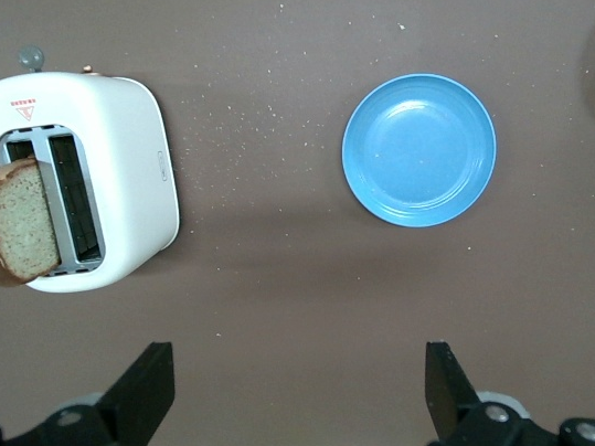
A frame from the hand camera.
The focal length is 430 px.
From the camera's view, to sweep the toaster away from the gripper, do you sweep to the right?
No.

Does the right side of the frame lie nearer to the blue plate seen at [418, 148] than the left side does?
Yes.

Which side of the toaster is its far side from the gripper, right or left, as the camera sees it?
Left.

